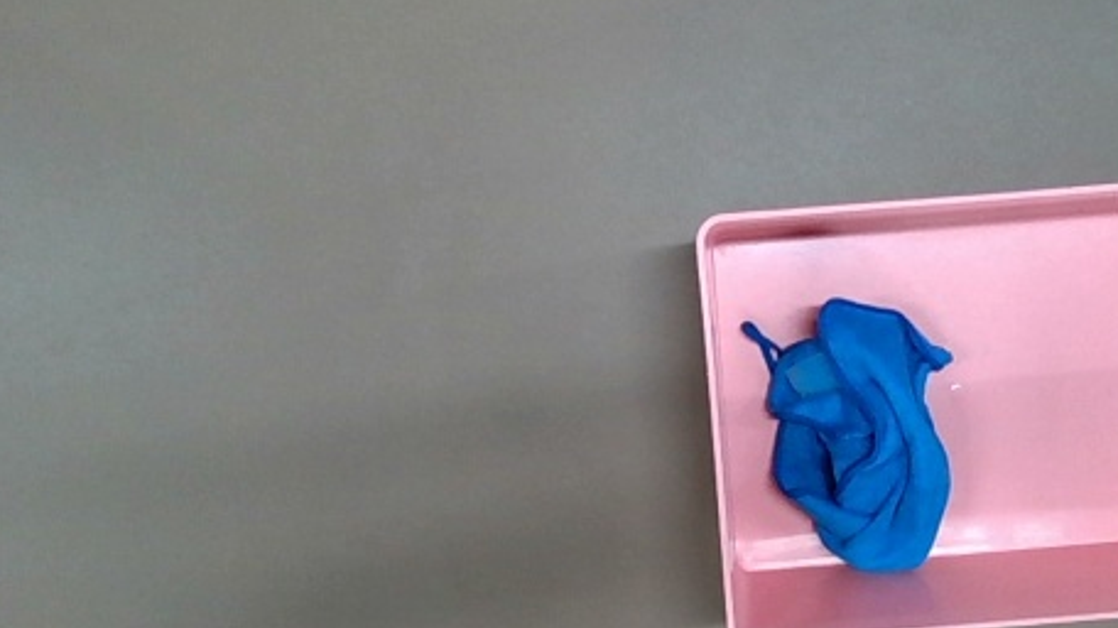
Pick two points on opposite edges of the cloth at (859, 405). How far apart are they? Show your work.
True span ≈ 17.7 cm
Endpoints: (837, 297), (893, 571)
Span in the image = √((893 - 837)² + (571 - 297)²) = 280 px
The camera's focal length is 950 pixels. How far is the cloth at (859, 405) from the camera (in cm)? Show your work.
Distance from the camera = focal length · true span / span in the image = 950 · 17.7 / 280 = 60.1 cm
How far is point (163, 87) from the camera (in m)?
0.58
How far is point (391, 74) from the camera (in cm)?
58.1
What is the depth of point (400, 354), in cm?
61.1
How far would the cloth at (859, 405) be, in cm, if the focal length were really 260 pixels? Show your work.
Distance from the camera = focal length · true span / span in the image = 260 · 17.7 / 280 = 16.4 cm
